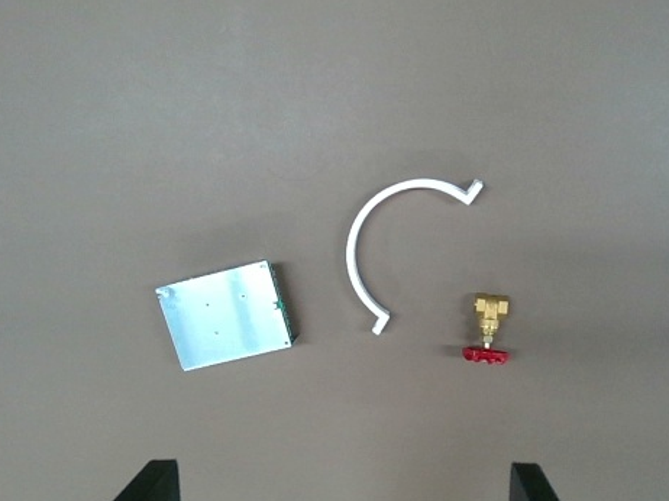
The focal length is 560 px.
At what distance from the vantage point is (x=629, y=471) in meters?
0.621

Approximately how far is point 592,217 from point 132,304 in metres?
0.531

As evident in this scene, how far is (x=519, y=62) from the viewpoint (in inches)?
22.76

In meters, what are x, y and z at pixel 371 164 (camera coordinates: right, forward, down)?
(0.041, 0.614, -0.093)

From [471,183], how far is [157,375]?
0.431m

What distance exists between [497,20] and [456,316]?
12.41 inches

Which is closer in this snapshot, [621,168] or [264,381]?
[621,168]

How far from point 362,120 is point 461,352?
0.280m

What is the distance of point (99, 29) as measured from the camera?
63.4 centimetres

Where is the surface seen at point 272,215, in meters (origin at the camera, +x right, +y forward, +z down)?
(-0.067, 0.636, -0.039)

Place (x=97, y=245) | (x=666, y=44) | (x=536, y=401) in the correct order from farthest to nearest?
(x=97, y=245)
(x=536, y=401)
(x=666, y=44)

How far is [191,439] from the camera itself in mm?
688

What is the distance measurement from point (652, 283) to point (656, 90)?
0.204m

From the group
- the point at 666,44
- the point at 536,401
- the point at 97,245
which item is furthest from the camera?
the point at 97,245

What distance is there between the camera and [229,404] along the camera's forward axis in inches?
26.59

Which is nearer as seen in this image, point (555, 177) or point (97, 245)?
point (555, 177)

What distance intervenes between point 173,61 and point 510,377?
1.676 feet

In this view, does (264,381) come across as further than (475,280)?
Yes

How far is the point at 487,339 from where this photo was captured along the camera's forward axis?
59.8cm

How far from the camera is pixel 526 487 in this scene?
129mm

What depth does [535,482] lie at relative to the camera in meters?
0.129

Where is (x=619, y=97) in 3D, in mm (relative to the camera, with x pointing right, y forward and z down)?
(296, 569, -159)

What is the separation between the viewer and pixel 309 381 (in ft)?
2.158
